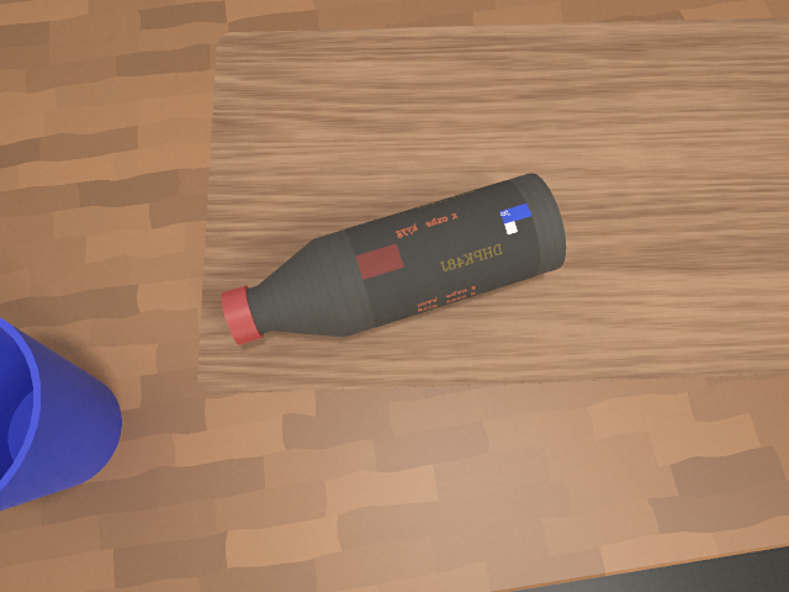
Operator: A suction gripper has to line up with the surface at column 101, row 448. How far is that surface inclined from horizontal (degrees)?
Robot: Roughly 82°.
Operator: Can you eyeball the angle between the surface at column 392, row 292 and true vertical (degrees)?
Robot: Roughly 47°.
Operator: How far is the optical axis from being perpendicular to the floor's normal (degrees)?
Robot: Roughly 74°.
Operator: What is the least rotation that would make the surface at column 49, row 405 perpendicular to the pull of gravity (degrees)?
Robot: Roughly 83°.
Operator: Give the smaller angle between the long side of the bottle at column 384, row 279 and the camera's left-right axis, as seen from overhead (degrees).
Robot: Roughly 18°.
